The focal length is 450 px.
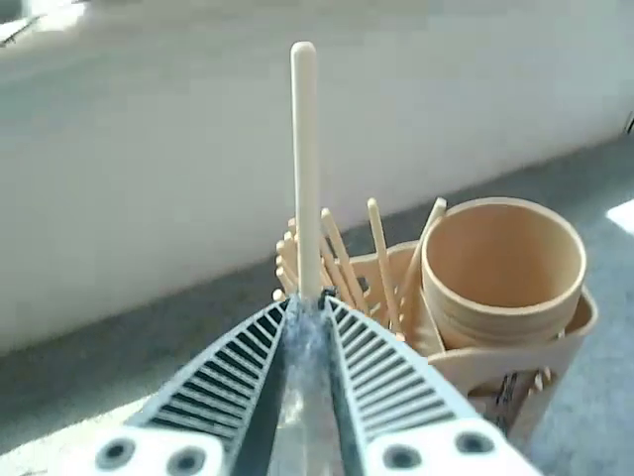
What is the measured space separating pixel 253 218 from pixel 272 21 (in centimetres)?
19.2

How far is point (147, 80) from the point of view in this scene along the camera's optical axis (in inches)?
13.60

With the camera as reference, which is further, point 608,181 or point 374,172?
point 608,181

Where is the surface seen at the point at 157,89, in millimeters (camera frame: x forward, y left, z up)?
(353, 126, 116)

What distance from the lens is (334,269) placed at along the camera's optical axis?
258mm

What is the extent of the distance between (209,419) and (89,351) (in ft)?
1.337

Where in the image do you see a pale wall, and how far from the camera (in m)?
(199, 149), 0.398 m

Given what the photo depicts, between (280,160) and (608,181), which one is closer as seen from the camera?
(280,160)

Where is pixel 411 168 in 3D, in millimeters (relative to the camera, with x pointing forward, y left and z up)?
(512, -109, 79)

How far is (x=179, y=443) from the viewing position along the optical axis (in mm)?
75

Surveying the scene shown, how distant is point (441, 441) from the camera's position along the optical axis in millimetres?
76

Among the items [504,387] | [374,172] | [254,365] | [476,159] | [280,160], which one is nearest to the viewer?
[254,365]

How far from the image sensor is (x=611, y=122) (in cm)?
59.8

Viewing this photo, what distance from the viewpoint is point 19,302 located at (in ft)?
1.377

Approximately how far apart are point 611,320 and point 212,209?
0.383m

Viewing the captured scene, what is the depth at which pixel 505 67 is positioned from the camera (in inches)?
18.76

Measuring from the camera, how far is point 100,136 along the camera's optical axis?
0.359 meters

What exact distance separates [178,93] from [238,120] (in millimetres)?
55
